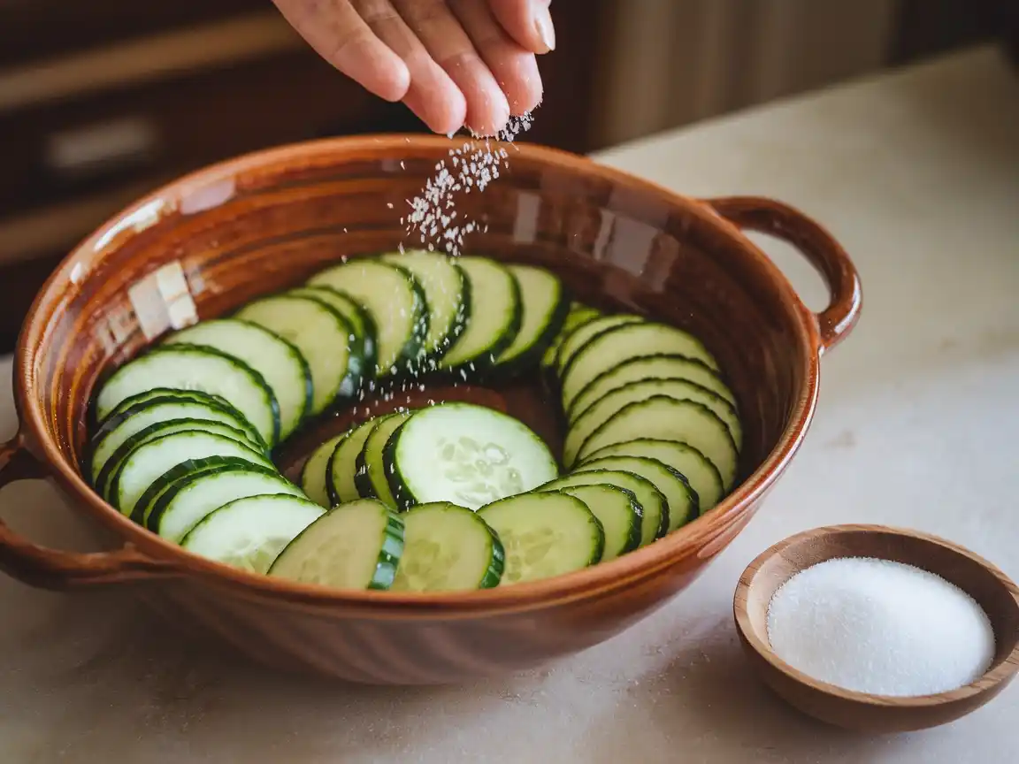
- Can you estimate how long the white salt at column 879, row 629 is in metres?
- Approximately 0.071 metres
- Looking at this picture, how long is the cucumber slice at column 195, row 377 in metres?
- Approximately 0.058 metres
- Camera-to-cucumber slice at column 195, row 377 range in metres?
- Approximately 0.657 metres
